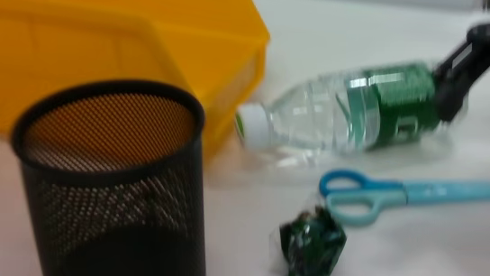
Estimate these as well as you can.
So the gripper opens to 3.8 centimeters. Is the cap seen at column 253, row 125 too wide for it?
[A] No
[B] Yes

[A] No

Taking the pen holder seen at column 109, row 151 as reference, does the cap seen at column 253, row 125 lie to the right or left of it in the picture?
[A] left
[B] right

[B] right

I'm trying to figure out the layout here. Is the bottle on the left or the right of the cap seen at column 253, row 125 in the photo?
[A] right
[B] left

[A] right

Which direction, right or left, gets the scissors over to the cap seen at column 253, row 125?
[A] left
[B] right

[A] left

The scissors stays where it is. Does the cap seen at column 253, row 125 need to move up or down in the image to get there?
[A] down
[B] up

[A] down

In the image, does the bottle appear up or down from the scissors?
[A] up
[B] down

[A] up

